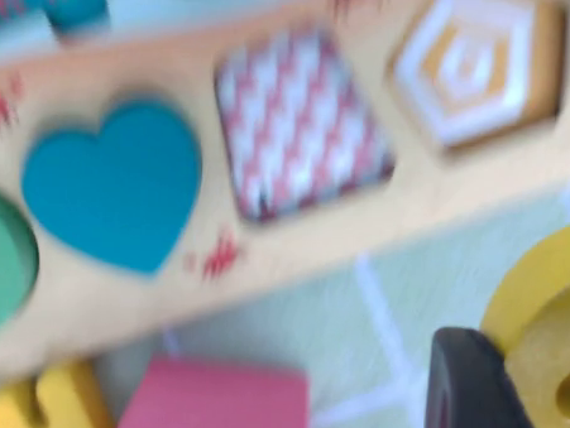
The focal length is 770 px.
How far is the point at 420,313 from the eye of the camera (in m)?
0.18

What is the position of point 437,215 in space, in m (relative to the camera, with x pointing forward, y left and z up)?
(0.163, -0.032, 0.000)

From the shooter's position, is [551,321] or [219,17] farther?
[219,17]

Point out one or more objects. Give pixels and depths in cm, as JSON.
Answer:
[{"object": "teal heart", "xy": [114, 181], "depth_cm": 15.6}, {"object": "board", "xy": [295, 264], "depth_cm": 16.7}]

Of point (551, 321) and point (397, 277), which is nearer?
point (551, 321)

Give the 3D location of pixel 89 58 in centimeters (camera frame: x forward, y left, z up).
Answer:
(15.7, 4.0, 3.2)

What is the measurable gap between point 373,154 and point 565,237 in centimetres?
6.2

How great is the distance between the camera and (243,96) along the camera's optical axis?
160mm

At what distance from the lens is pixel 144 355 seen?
0.18m

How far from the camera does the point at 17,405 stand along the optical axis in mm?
176

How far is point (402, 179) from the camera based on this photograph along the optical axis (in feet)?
0.53

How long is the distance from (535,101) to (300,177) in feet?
0.17

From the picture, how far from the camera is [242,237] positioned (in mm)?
166

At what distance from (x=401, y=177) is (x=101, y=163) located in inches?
2.43

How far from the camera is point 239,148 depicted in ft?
0.54

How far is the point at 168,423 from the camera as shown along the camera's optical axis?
0.521ft

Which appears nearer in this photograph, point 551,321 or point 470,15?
point 551,321
